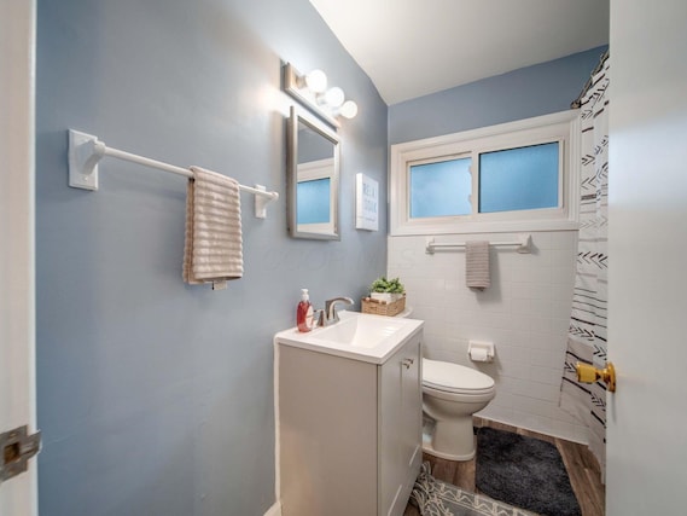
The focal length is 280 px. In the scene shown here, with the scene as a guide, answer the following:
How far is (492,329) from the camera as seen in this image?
2.06 m

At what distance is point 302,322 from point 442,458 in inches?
49.1

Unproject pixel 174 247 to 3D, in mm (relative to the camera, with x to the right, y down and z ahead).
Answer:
(-517, -33, 847)

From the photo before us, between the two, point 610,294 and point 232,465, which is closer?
point 610,294

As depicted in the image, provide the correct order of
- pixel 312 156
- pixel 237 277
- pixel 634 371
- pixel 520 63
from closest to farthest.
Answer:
1. pixel 634 371
2. pixel 237 277
3. pixel 312 156
4. pixel 520 63

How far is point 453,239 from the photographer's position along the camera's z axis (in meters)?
2.17

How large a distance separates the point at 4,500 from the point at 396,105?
274cm

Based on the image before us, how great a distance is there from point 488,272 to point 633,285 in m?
1.49

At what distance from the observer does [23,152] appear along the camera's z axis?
0.36 m

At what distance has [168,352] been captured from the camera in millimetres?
830

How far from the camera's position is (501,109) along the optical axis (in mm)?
2056

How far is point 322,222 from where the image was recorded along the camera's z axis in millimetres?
1525

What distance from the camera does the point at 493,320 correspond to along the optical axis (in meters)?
2.06

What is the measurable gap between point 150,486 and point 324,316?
86cm

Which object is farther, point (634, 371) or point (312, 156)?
point (312, 156)

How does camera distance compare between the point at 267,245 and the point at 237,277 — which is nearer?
the point at 237,277

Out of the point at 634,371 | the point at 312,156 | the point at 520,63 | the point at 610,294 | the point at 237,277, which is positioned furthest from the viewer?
the point at 520,63

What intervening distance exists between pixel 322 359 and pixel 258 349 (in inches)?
10.5

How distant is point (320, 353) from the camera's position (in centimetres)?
110

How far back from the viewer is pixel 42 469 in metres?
0.59

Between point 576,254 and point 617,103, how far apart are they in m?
1.48

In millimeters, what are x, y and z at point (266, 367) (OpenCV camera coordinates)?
(-325, 459, 1167)

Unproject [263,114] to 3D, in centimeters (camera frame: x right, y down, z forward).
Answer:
(-33, -60, 116)
